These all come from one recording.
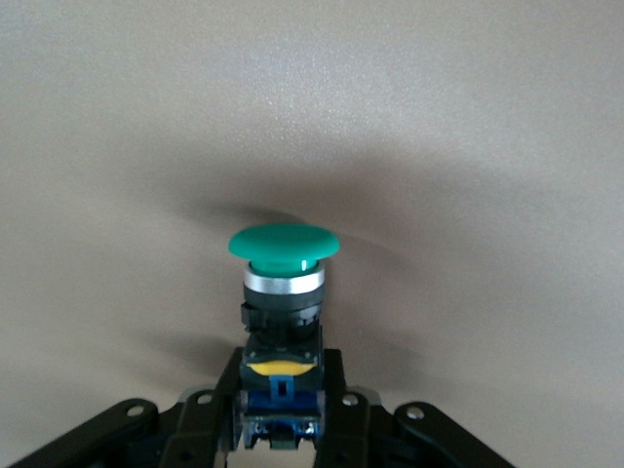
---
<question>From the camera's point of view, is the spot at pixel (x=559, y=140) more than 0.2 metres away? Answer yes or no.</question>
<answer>no</answer>
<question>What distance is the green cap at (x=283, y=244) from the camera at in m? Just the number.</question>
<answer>0.123</answer>
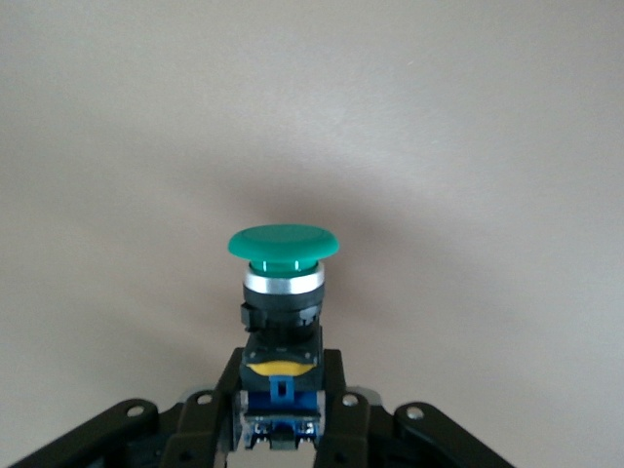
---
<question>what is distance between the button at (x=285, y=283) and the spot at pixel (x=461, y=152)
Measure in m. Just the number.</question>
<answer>0.183</answer>
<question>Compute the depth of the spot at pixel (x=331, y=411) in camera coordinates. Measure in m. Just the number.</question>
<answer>0.112</answer>
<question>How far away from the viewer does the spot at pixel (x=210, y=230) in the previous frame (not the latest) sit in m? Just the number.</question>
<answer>0.156</answer>
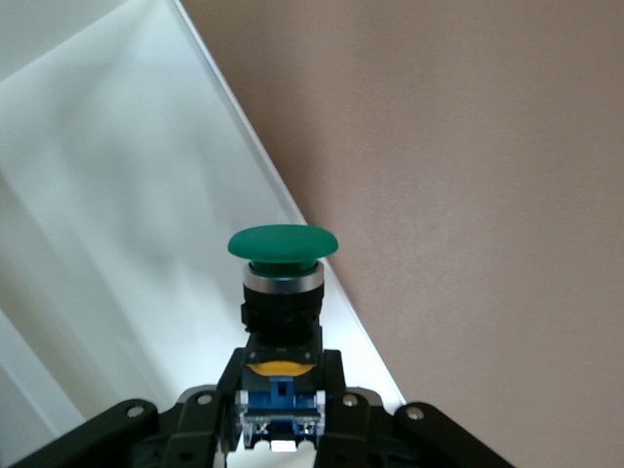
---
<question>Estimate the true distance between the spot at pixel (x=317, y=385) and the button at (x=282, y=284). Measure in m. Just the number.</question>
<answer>0.035</answer>
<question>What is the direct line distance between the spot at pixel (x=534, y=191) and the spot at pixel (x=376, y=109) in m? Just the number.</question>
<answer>0.126</answer>
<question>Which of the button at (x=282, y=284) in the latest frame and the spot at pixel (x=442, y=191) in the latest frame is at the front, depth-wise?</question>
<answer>button at (x=282, y=284) in the latest frame</answer>
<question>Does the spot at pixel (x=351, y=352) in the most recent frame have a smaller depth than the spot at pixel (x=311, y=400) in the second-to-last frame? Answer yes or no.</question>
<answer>no</answer>
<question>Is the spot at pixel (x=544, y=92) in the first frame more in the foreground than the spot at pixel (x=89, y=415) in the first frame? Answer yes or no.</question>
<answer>yes</answer>
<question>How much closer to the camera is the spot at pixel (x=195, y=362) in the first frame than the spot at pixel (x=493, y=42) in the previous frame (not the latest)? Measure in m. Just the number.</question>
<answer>0.067</answer>
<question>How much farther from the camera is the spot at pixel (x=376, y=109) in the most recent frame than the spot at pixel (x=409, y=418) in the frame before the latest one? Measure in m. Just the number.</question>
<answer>0.150</answer>
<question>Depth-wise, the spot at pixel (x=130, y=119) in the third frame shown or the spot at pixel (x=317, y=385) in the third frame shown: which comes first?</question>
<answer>spot at pixel (x=317, y=385) in the third frame shown</answer>
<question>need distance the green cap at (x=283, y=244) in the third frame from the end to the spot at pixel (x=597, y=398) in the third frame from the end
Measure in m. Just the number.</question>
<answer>0.149</answer>
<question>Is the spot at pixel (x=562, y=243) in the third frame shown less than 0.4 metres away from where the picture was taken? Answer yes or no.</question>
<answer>yes</answer>
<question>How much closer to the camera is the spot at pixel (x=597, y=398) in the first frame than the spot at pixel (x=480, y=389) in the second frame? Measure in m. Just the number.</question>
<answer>0.123</answer>
